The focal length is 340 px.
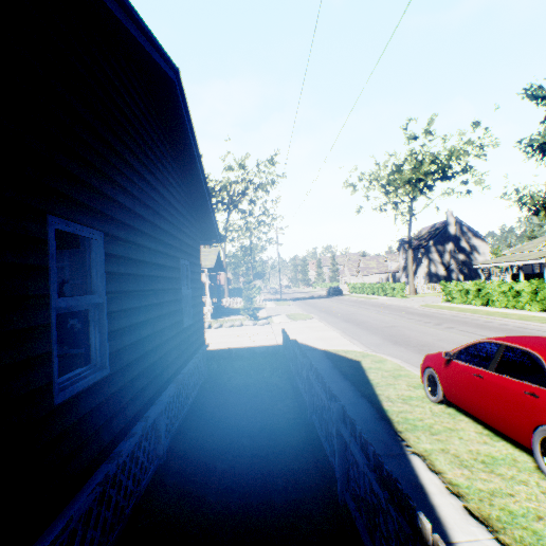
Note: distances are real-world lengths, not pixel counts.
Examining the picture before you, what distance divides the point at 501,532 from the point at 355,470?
62.2 inches

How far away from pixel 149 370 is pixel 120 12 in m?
4.57

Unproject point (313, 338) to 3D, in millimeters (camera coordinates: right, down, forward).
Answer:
(1949, 3139, 16364)

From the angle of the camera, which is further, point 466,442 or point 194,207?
point 194,207

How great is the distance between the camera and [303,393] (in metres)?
7.83

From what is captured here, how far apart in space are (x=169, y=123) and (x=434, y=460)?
7657 millimetres

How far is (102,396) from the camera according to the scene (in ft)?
12.0

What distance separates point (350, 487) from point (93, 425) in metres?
2.96

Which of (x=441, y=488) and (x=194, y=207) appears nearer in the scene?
(x=441, y=488)

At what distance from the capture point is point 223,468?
538 cm

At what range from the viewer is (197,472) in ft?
17.4

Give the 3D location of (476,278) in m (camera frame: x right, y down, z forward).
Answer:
(31.96, 0.92, 53.17)

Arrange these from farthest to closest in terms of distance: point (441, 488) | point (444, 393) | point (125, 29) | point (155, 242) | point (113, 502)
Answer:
point (444, 393) → point (155, 242) → point (441, 488) → point (113, 502) → point (125, 29)

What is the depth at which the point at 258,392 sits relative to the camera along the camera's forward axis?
29.6 feet

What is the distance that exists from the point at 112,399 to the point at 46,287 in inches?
68.5

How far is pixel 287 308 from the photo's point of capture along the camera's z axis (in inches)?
1406

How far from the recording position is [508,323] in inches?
687

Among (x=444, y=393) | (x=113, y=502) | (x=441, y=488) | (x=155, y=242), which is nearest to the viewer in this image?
(x=113, y=502)

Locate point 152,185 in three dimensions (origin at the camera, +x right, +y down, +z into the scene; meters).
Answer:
(-2.15, -1.56, 6.02)

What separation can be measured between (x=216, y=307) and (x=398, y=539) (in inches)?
1196

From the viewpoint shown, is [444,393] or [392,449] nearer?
[392,449]

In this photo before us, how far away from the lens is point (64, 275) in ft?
34.6

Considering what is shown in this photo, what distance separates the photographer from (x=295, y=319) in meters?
24.9
